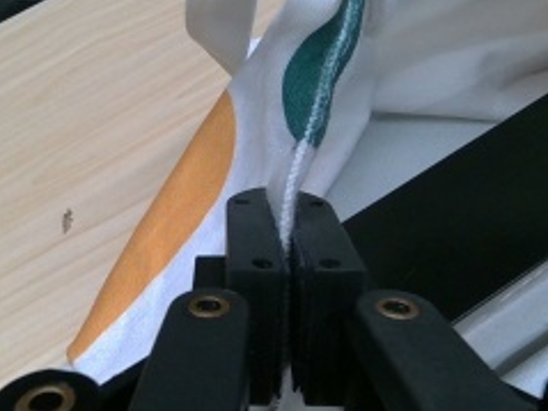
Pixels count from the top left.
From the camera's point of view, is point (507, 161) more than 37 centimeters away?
no

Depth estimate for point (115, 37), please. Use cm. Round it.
Looks like 35 centimeters.

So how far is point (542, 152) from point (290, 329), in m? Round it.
It's about 0.13 meters.

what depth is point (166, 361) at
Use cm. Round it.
It's 6 centimeters away.

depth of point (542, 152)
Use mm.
I'd say 178 millimeters.

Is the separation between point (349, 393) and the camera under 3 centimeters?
no

